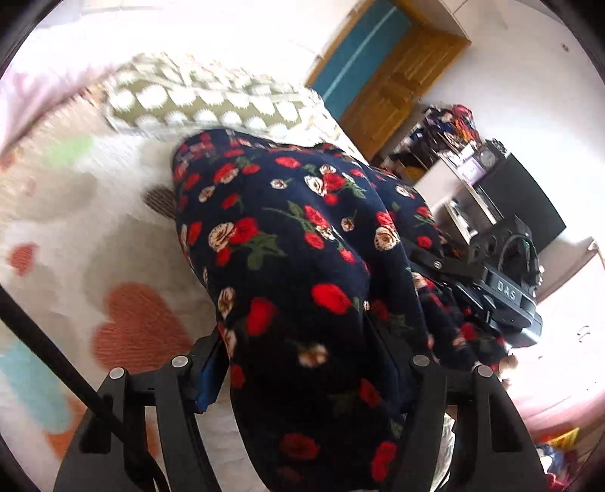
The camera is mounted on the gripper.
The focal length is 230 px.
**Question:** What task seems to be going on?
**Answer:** Grippers seem to be handling a dark floral cloth over a bed, perhaps to fold or move it.

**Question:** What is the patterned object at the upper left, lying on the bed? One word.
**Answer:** Pillow

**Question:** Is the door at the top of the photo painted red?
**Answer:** No, it is brown and blue.

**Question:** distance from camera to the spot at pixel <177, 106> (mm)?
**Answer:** 278 millimetres

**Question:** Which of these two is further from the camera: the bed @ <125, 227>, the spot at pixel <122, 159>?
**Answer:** the spot at pixel <122, 159>

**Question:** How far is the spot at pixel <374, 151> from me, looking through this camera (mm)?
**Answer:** 2411 millimetres

